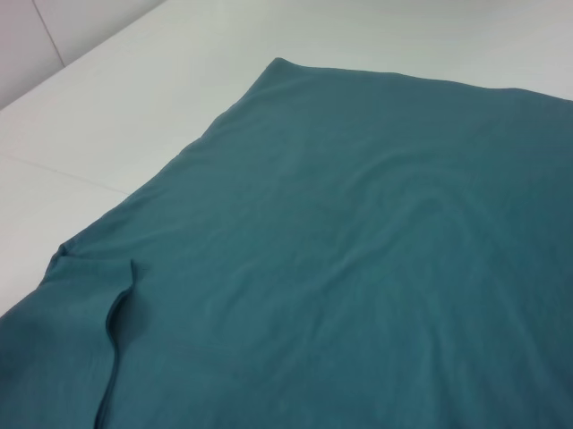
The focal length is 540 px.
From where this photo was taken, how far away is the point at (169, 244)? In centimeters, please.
Roughly 53.0 cm.
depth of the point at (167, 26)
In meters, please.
0.969 m or so.
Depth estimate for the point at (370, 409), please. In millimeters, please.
Around 367 mm.
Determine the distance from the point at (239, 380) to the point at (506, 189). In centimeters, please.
I'd say 29.6 cm.
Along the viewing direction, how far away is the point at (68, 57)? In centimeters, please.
It's roughly 90.0 cm from the lens.
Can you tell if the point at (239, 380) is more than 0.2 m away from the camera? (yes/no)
Yes.
